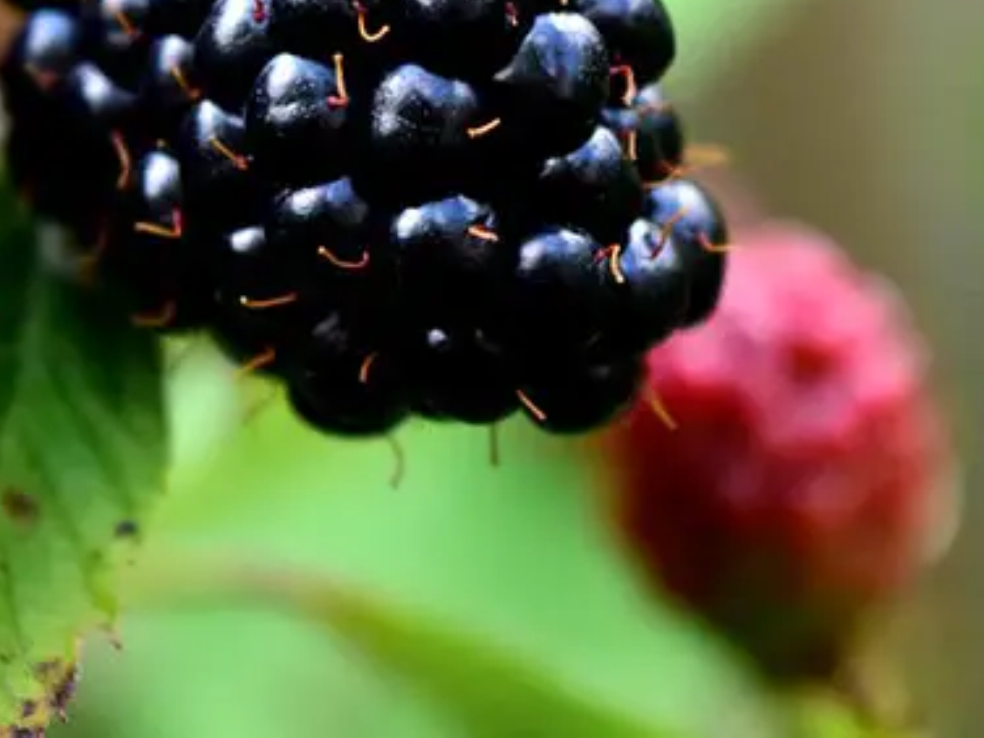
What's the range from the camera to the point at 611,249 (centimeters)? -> About 10.7 centimeters.
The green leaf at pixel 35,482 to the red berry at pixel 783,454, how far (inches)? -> About 1.7 inches, straight-line.
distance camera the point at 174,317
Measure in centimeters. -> It's about 11.4 centimeters away.
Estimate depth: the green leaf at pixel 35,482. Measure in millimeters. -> It's about 110 millimeters away.
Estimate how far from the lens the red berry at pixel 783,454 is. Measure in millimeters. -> The camera is 145 millimeters from the red berry at pixel 783,454.
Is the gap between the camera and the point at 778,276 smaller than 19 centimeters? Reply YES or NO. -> YES
